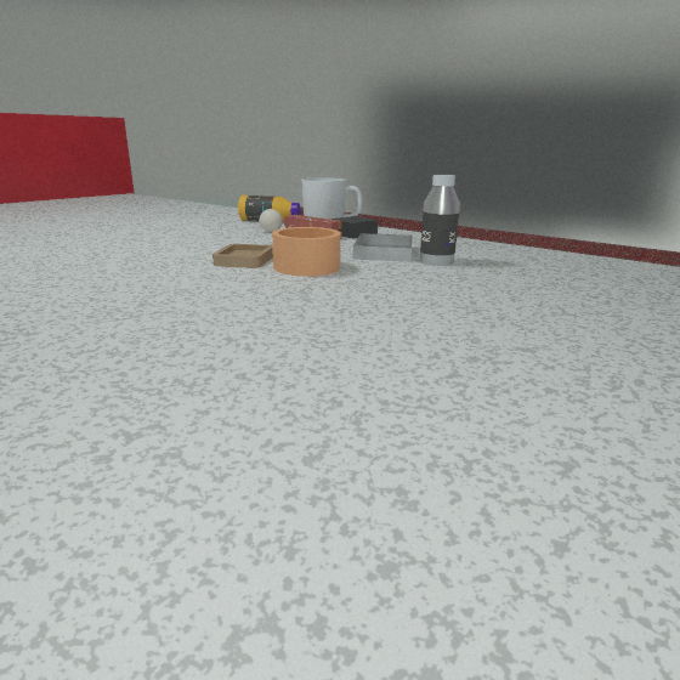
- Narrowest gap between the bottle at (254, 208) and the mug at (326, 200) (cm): 3.0cm
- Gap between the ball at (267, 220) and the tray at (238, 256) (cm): 17.0cm
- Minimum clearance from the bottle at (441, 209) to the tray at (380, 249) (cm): 1.3cm
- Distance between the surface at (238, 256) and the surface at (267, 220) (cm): 25.7cm
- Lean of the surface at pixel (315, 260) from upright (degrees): 0°
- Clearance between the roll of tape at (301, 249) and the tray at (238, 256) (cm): 1.7cm
